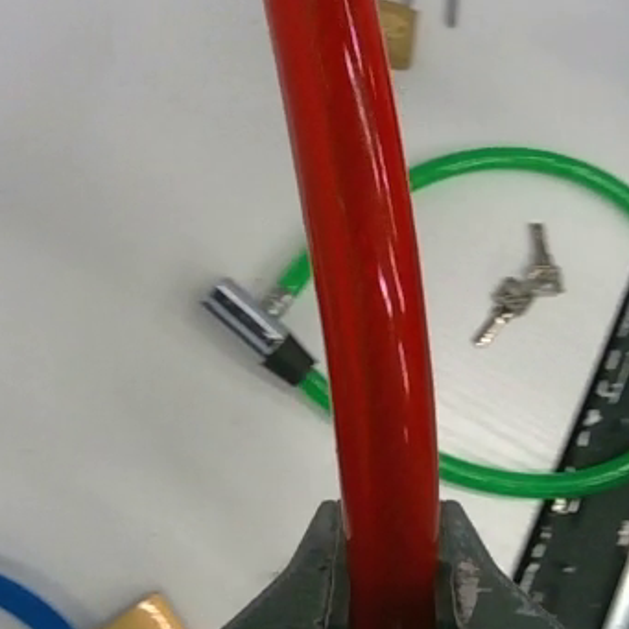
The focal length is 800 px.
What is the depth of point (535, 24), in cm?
44.5
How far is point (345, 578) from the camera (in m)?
0.103
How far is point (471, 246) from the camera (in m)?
0.414
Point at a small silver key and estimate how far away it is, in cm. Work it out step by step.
Position in the image: (511, 294)
Edge pixels: (475, 333), (526, 282)
Span in pixels = sqrt((526 - 475)^2 + (333 - 282)^2) = 72 px
True span ≈ 3.9 cm
Depth = focal length * true span / span in pixels = 800 * 3.9 / 72 = 43.3 cm
